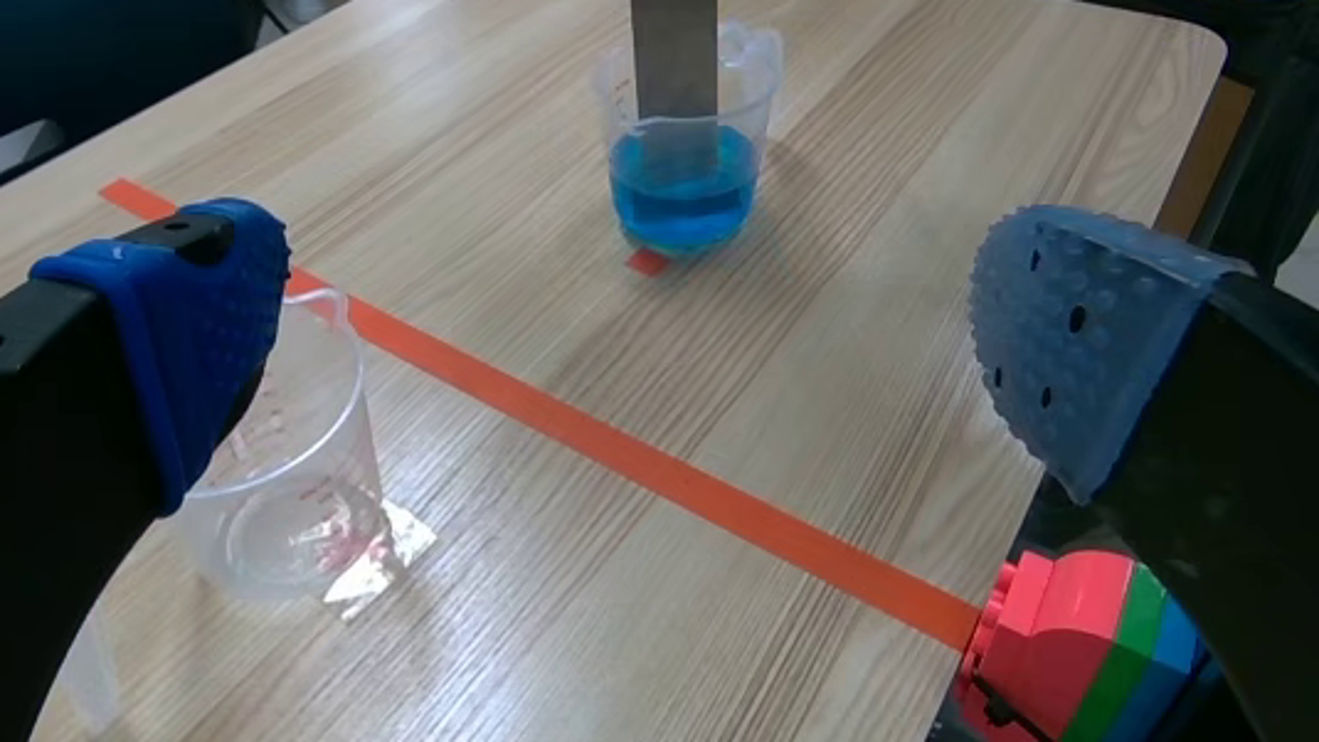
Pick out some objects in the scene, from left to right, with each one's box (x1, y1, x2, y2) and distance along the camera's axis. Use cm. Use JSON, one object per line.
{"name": "orange tape strip", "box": [101, 180, 981, 651], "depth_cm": 34.8}
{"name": "clear plastic beaker", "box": [178, 288, 387, 599], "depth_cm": 31.6}
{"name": "clear plastic beaker", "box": [594, 22, 782, 256], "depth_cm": 48.3}

